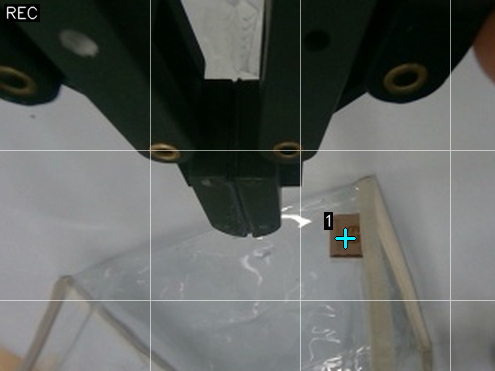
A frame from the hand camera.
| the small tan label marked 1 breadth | 1.5 cm. |
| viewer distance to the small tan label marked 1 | 20.0 cm. |
